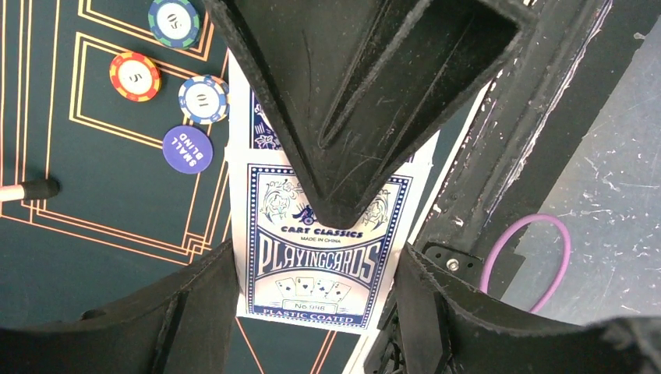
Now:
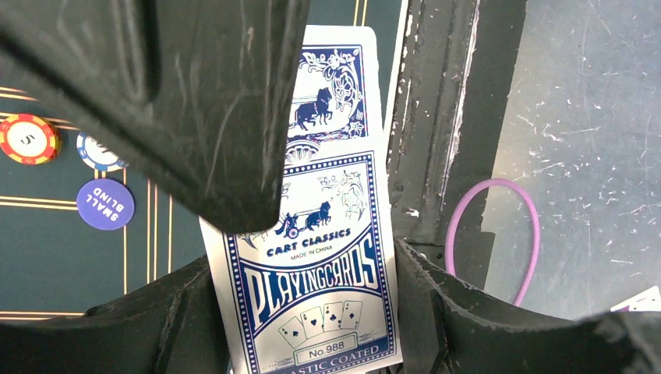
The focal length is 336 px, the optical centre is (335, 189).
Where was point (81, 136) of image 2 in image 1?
[184, 86]
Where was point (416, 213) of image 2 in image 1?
[461, 222]
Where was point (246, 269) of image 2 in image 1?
moved
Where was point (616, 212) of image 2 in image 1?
[643, 266]
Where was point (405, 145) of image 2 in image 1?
[471, 159]
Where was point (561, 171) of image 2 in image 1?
[606, 218]
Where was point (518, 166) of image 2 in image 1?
[569, 204]
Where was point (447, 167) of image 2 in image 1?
[503, 189]
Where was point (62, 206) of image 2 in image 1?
[150, 142]
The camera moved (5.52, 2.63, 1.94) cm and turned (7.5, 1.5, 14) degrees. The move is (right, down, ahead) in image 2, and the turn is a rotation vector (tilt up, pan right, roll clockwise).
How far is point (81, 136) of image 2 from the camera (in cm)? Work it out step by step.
In image 1: (184, 86)
Lens distortion: small
Corrected for the turn = (184, 86) rotated by (-7.5, -1.5, -14) degrees = (162, 171)
Shift in x = 162 − 81 = 81 px
Pixels from centre = 162 − 335 = -173 px
Depth = (focal length × move right − pixels from centre × move ahead) ÷ shift = (336 × 5.52 − (-173) × 1.94) ÷ 81 = (1854.72 − (-335.62)) ÷ 81 = 2190.34 ÷ 81 = 27.0 cm
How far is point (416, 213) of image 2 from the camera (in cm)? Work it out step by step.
In image 1: (461, 222)
Lens distortion: small
Corrected for the turn = (461, 222) rotated by (-7.5, -1.5, -14) degrees = (463, 235)
Shift in x = 463 − 416 = 47 px
Pixels from centre = 463 − 335 = 128 px
Depth = (focal length × move right − pixels from centre × move ahead) ÷ shift = (336 × 5.52 − 128 × 1.94) ÷ 47 = (1854.72 − 248.32) ÷ 47 = 1606.4 ÷ 47 = 34.2 cm
